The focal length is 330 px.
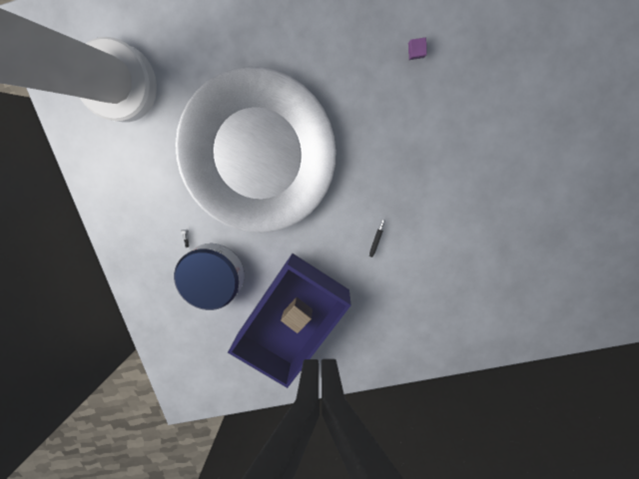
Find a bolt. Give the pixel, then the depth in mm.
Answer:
(185,238), 441 mm

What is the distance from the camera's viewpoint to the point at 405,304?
1.511ft

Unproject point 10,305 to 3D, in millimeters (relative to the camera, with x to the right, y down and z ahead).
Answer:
(-536, 115, 578)

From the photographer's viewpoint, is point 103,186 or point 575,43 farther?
point 103,186

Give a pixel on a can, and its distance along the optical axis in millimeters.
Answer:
(209,276), 424 millimeters

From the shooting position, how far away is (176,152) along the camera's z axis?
1.380 feet

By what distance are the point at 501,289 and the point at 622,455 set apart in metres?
0.290

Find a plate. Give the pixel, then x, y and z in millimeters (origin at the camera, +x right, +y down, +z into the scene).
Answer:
(256, 149), at (-78, -112, 412)

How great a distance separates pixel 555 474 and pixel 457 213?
38.9 cm

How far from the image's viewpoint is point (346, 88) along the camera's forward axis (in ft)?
1.293

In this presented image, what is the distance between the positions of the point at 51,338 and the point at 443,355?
710 mm

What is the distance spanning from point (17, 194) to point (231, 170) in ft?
1.678

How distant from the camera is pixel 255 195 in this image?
42.6cm

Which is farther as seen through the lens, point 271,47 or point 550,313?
point 550,313

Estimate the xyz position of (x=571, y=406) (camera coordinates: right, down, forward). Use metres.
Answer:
(0.418, 0.277, 0.552)

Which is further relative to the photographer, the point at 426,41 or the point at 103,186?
the point at 103,186

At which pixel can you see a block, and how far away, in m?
(297, 314), 0.436 m

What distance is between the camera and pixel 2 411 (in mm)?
530

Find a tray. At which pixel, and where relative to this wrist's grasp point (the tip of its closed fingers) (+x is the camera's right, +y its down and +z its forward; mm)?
(278,339), offset (-60, 87, 332)

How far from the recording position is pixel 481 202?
1.381 feet

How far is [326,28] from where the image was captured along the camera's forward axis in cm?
37.9

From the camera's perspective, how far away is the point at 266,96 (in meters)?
0.391

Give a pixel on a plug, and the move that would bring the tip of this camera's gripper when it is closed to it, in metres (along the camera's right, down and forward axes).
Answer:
(376,239), offset (0.074, -0.056, 0.284)
